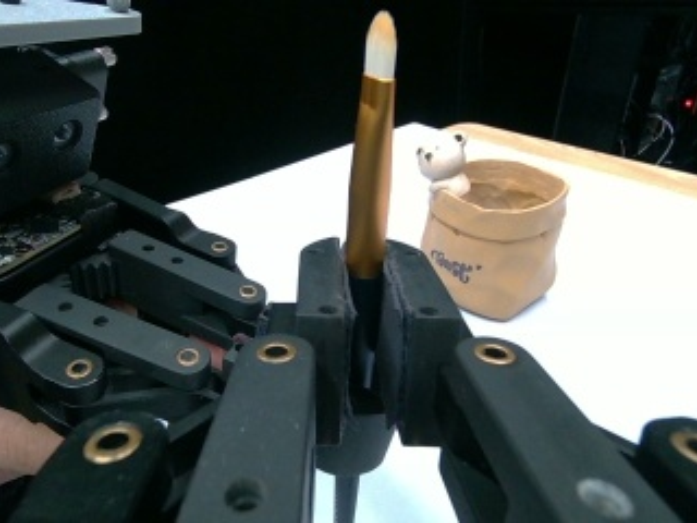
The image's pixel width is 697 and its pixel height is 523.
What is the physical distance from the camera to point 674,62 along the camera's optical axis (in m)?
1.65

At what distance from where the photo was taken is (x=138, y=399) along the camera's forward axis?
0.322 feet

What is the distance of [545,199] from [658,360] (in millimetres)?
106

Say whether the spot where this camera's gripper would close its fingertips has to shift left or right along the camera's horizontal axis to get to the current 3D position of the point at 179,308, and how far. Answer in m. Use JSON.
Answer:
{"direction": "left", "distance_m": 0.050}

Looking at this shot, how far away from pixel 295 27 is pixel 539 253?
88.1 cm

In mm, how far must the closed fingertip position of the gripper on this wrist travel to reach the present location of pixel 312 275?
24

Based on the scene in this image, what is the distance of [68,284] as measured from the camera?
0.405 feet

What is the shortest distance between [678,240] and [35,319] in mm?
399

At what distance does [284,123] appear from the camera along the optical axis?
3.425ft

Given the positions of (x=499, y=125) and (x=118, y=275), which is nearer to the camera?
(x=118, y=275)

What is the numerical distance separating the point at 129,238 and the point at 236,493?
107mm

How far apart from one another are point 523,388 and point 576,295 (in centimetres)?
27.7

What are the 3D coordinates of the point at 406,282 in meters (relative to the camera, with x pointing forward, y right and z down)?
(0.087, 0.010, 0.004)

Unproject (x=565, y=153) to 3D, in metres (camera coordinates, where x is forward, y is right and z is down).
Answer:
(0.554, 0.245, -0.123)

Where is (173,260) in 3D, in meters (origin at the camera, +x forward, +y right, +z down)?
(0.131, -0.050, 0.000)

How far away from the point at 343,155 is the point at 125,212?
1.422 feet

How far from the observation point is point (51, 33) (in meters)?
0.10

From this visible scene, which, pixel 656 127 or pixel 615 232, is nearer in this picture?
pixel 615 232

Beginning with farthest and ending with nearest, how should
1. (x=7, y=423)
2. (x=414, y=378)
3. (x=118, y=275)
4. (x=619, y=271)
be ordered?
(x=619, y=271) > (x=118, y=275) > (x=7, y=423) > (x=414, y=378)

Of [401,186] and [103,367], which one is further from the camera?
[401,186]

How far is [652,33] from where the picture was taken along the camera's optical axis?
157.6 cm

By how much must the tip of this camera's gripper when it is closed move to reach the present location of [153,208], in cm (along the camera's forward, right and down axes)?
(3.0, -6.2, -2.3)

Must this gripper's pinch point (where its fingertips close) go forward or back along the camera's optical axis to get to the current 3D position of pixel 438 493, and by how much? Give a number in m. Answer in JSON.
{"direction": "forward", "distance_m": 0.093}

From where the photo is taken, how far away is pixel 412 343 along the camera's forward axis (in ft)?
0.25

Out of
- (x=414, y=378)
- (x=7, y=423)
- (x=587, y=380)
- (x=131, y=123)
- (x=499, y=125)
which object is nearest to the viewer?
(x=414, y=378)

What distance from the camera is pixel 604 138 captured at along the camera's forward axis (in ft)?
4.82

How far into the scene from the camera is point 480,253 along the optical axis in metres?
0.28
